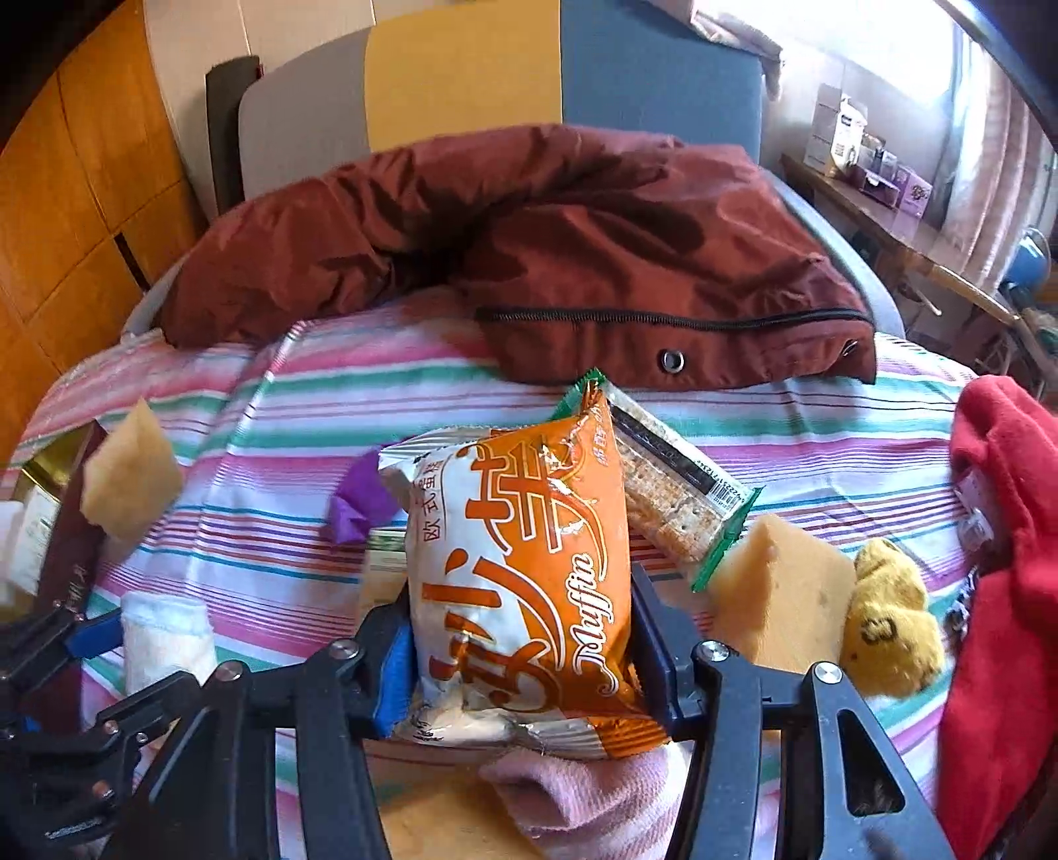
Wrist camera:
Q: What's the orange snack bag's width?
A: 5.2cm
